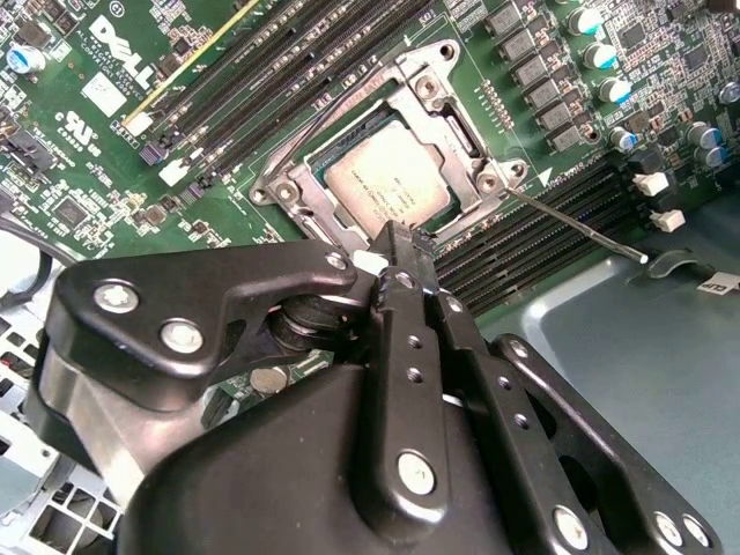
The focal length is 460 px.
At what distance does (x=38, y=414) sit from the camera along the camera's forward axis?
7.6 cm

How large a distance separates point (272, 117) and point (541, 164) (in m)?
0.112

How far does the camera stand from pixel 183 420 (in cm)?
7.0

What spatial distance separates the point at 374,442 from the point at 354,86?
0.474 feet

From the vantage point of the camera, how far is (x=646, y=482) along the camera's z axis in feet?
0.286

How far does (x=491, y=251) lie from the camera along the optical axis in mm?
210

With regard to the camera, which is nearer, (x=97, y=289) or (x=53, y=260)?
(x=97, y=289)

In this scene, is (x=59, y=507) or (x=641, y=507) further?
(x=59, y=507)

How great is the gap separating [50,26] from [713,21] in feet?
0.788

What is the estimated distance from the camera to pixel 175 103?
0.571 feet

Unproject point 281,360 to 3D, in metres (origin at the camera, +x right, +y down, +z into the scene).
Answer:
(-0.022, 0.022, 0.116)

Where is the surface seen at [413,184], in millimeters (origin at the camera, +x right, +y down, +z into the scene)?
(18, -37, 186)

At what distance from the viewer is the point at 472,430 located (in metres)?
0.086

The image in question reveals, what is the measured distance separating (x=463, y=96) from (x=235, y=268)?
125 millimetres

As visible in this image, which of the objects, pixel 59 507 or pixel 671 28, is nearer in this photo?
pixel 671 28

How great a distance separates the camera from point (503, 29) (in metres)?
0.159

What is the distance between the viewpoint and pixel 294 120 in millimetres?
180

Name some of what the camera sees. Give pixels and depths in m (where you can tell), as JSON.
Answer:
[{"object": "thin wire locking lever", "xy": [578, 227]}, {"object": "grey metal cpu cover", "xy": [310, 194], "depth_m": 0.189}]
